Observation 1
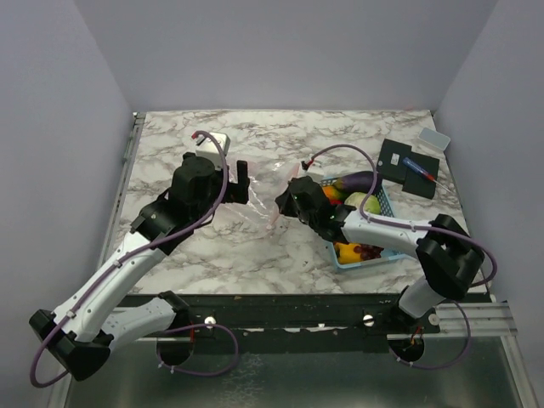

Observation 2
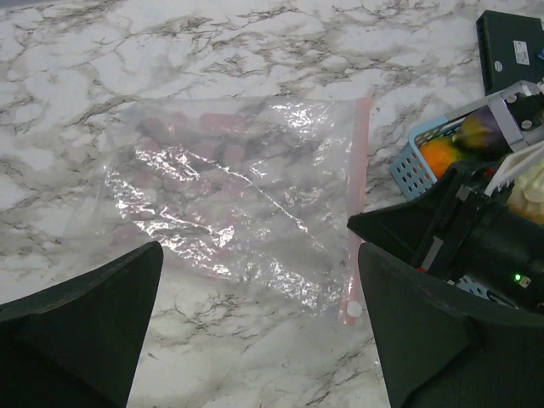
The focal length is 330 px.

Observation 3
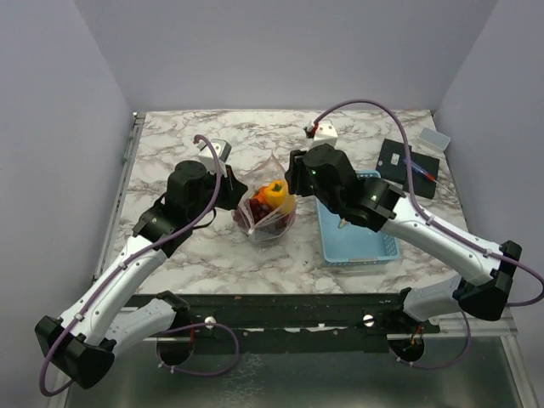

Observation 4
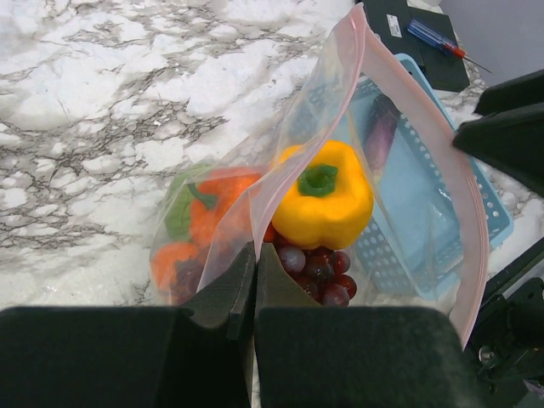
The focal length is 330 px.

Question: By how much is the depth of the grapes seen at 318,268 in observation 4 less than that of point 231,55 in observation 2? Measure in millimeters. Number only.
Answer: 280

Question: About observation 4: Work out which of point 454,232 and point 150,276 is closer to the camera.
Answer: point 150,276

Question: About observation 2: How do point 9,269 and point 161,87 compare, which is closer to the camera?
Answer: point 9,269

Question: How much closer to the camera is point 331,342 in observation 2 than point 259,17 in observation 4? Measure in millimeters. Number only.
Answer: 119

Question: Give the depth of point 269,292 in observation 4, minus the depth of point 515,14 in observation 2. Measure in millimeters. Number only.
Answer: -476

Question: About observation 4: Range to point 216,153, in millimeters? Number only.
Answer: 431

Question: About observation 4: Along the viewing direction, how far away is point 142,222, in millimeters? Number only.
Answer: 377

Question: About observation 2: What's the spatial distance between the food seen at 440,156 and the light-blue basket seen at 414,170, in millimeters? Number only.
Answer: 37

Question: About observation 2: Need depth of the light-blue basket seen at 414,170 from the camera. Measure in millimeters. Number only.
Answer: 420

